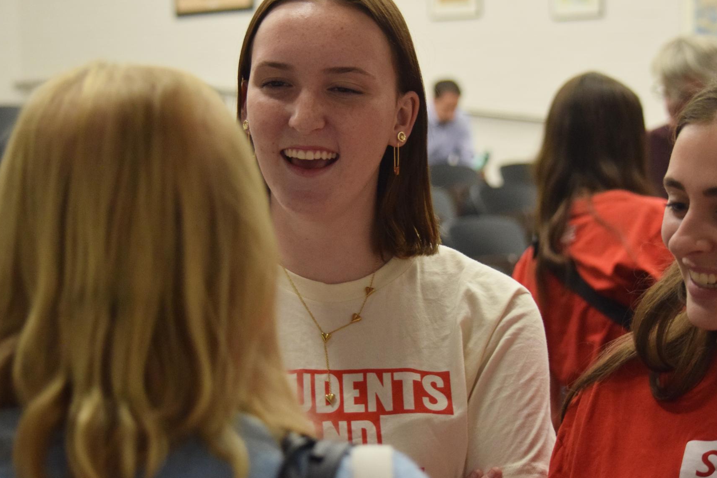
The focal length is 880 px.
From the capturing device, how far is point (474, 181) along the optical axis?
23.7ft

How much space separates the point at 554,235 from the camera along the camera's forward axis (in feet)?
9.03

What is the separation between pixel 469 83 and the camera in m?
9.89

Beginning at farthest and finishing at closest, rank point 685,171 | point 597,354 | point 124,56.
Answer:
1. point 124,56
2. point 597,354
3. point 685,171

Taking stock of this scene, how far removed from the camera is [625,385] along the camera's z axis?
4.96 ft

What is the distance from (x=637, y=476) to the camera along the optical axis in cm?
139

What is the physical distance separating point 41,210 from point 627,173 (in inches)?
89.0

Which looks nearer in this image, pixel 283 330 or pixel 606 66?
pixel 283 330

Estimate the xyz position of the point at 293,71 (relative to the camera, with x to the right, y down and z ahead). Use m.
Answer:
(-0.11, -0.29, 1.51)

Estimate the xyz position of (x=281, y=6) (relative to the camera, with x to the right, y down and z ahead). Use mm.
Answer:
(-136, -414, 1565)

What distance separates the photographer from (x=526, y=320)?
153 cm

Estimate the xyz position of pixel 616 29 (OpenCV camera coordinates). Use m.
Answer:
(2.67, -2.17, 9.05)

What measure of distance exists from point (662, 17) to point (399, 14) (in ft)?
26.4

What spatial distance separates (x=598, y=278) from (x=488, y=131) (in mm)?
7528

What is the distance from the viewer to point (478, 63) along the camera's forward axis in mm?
9794

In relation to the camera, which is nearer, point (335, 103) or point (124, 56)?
point (335, 103)

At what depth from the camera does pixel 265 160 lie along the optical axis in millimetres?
1549

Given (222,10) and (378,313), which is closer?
(378,313)

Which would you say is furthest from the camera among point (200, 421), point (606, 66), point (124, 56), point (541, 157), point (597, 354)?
point (124, 56)

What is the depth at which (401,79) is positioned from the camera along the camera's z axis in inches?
63.8

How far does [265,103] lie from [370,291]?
1.24 feet

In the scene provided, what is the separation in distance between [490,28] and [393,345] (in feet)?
28.4

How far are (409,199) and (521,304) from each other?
0.98ft
